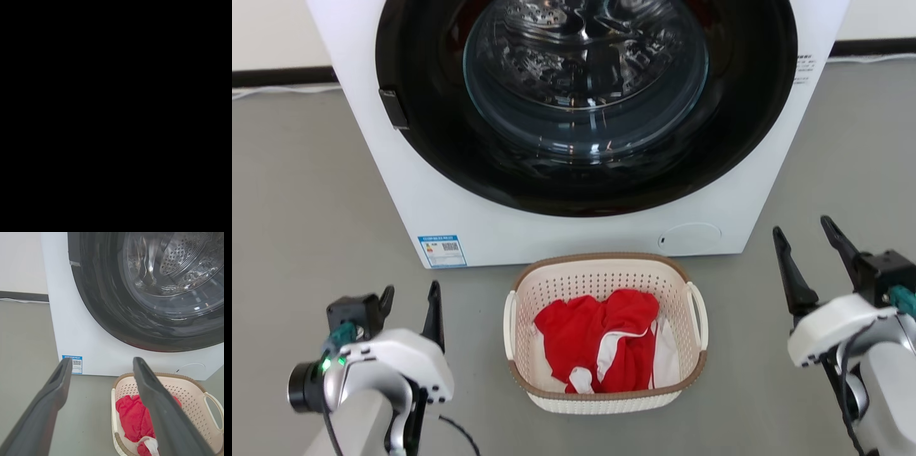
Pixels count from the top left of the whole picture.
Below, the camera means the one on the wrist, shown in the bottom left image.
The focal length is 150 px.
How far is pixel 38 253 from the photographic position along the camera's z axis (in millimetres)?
699

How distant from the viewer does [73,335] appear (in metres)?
0.442

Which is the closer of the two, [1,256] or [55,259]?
[55,259]

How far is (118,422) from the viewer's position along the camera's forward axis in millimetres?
491

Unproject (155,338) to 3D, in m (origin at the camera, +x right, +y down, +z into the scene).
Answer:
(0.115, -0.016, 0.413)

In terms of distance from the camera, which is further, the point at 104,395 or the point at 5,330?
the point at 5,330

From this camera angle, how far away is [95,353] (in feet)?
1.642

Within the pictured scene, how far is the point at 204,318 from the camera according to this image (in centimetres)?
38.8

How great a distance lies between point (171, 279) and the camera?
0.366 meters

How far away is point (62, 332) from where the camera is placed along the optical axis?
0.431 m

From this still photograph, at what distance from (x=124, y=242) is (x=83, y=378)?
0.463 m

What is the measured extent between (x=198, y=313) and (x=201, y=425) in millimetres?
318

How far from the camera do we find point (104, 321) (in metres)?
0.372

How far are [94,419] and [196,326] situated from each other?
40.7cm

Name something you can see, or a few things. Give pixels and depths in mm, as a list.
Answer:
- basket [196,400]: 478 mm

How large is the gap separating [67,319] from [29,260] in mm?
571

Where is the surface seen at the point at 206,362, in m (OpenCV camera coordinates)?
(0.338, 0.066, 0.564)
